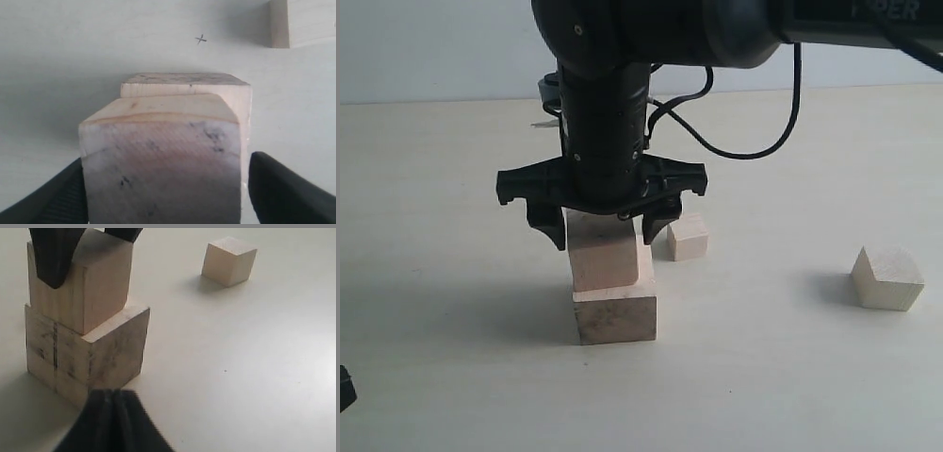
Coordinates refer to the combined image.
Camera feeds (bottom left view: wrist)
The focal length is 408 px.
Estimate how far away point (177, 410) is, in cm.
37.3
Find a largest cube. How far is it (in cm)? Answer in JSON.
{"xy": [90, 349], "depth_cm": 32.1}
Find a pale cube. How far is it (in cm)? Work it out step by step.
Location: (229, 261)
Edges: (204, 254), (251, 269)
Size in pixels = sqrt((251 - 204)**2 + (269 - 254)**2) = 49 px
Physical size ~ 6.9 cm
Depth = focal length * physical size / size in pixels = 408 * 6.9 / 49 = 57.5 cm
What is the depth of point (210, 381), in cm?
40.7
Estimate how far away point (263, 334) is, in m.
0.48
